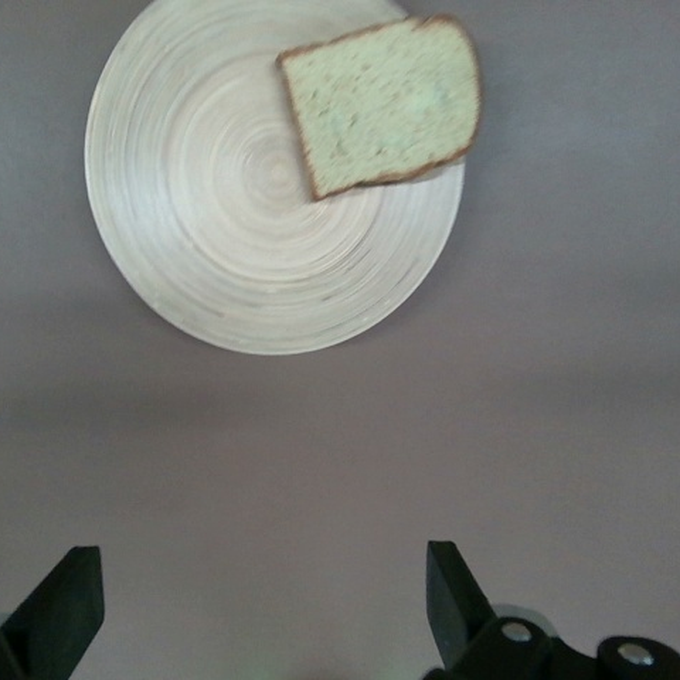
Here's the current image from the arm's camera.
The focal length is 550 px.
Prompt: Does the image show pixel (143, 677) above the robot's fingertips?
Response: No.

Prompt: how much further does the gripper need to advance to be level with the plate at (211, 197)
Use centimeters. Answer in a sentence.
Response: For the fingertips to be even with the plate at (211, 197), the arm must advance 32.4 cm.

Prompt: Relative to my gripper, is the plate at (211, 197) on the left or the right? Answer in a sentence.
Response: To bring the tool in line with the plate at (211, 197), nudge it left.

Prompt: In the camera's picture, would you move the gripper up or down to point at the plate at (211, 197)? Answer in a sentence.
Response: To be aimed dead at the plate at (211, 197), I should move in my camera view up.

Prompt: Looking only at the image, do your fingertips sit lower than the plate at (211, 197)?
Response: Yes.

